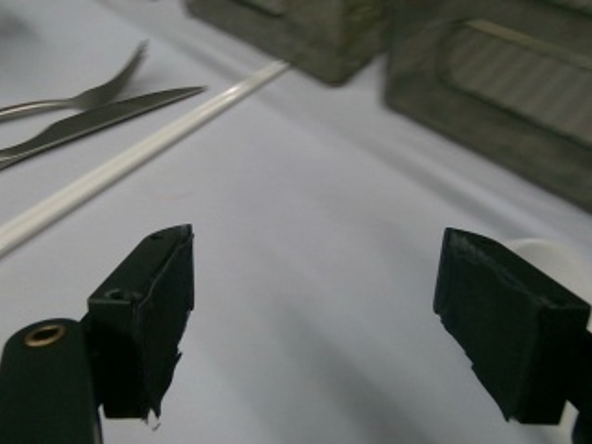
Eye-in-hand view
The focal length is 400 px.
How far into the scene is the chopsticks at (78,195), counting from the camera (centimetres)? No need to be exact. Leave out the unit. 21
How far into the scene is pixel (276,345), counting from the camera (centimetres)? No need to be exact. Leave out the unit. 16
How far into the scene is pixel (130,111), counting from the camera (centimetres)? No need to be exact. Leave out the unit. 23
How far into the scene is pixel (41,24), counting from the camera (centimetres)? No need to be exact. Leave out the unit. 31
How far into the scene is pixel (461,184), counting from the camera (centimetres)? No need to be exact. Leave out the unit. 19
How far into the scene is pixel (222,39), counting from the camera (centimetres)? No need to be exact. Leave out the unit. 27
